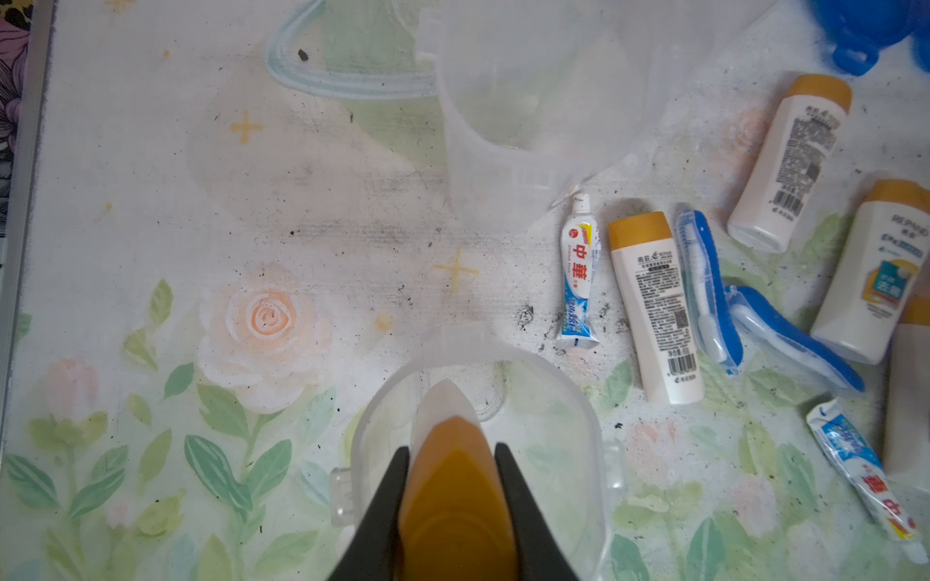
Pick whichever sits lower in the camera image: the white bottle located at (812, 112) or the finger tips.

The finger tips.

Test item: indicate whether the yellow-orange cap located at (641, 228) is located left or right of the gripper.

Right.

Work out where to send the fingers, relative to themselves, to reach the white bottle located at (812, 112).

Right by 0.243 m / up by 0.084 m / forward by 0.183 m.

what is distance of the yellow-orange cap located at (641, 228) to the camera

About 0.218 m.

